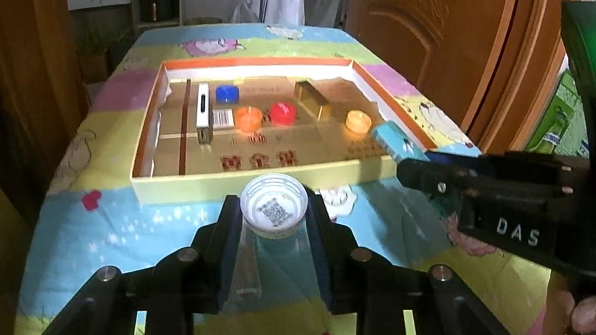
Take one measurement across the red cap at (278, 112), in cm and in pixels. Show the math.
True size: about 3.0 cm
Edges: (269, 111), (295, 115)
Size in pixels = sqrt((295 - 269)^2 + (115 - 111)^2) = 26 px
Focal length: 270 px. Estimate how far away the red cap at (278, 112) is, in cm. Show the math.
Depth = focal length * true size / size in pixels = 270 * 3.0 / 26 = 31.2 cm
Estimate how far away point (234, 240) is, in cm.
9.4
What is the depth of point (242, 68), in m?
0.390
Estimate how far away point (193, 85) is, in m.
0.368
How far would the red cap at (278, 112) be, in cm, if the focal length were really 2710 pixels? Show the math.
Depth = focal length * true size / size in pixels = 2710 * 3.0 / 26 = 312.7 cm
